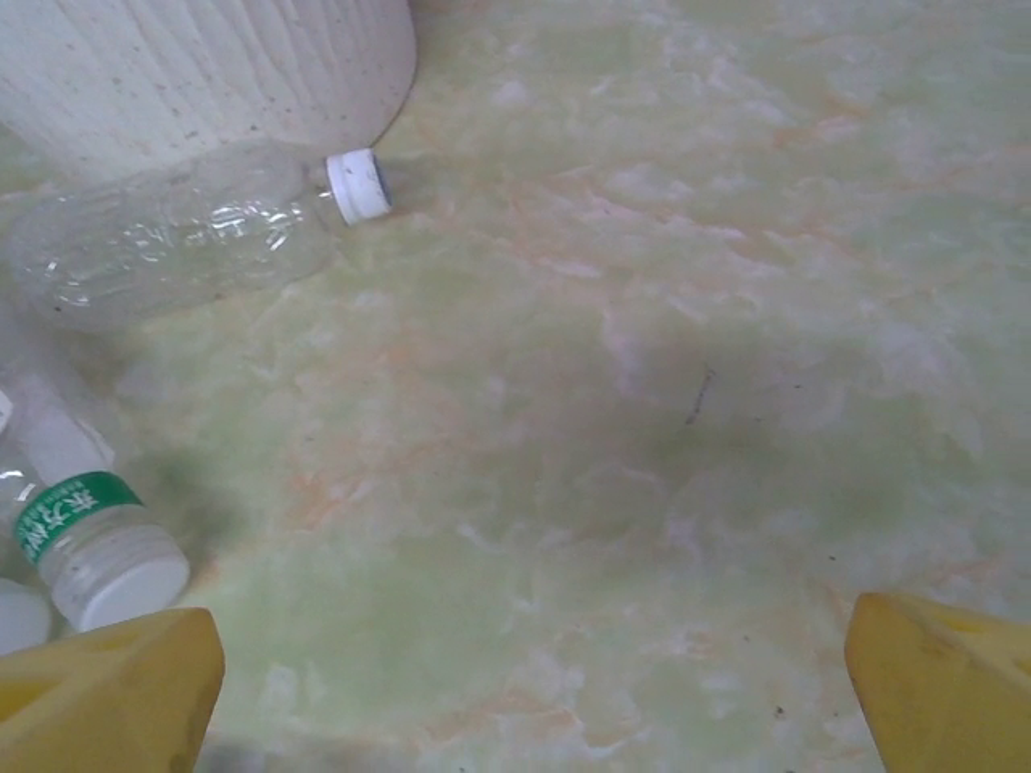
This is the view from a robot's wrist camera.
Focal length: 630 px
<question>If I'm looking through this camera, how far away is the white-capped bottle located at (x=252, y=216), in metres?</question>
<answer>0.268</answer>
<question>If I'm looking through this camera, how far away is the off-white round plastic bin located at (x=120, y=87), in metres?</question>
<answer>0.254</answer>
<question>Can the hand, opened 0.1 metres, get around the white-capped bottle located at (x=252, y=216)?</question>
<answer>yes</answer>
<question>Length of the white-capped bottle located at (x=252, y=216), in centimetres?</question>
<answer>16.4</answer>
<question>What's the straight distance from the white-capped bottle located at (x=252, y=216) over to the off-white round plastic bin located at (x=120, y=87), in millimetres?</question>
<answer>71</answer>
